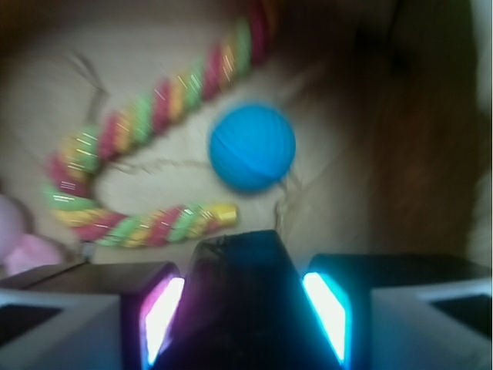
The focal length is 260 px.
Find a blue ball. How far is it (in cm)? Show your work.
Position in the image: (252, 148)
Edge pixels: (223, 118), (282, 177)
Size in the image = sqrt((282 - 223)^2 + (177 - 118)^2) = 83 px
Actual size ≈ 3.5 cm
Distance from the camera = focal length * actual size / size in the image = 260 * 3.5 / 83 = 11.0 cm
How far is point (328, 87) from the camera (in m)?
0.13
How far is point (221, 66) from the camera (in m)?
0.13
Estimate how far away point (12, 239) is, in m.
0.11
